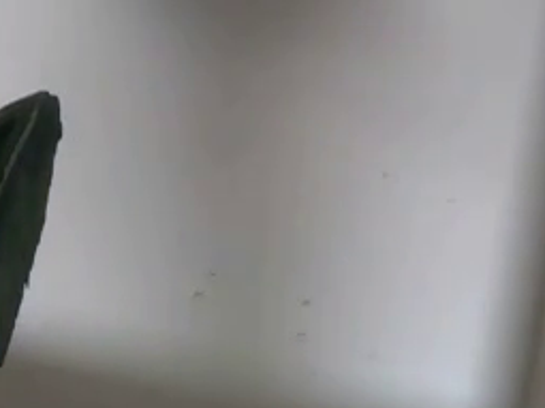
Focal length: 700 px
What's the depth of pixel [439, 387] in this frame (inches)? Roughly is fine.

15 in.

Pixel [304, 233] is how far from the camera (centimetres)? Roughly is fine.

38 cm.

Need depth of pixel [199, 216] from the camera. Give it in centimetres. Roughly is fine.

38 cm.

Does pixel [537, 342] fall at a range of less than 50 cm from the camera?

Yep.

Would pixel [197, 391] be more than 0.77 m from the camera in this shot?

Nope.

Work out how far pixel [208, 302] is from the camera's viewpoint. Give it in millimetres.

383 mm.

